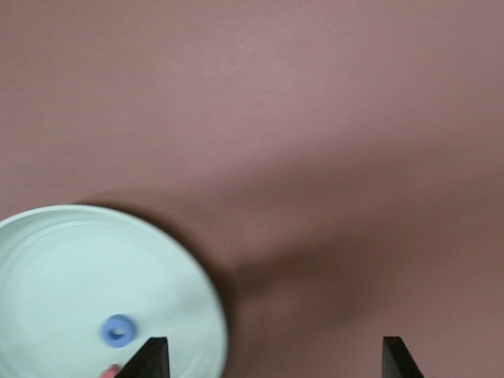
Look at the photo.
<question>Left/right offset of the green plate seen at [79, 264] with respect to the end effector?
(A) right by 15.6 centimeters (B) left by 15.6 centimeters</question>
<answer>B</answer>
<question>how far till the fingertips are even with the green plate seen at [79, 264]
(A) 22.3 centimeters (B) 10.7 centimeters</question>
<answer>B</answer>
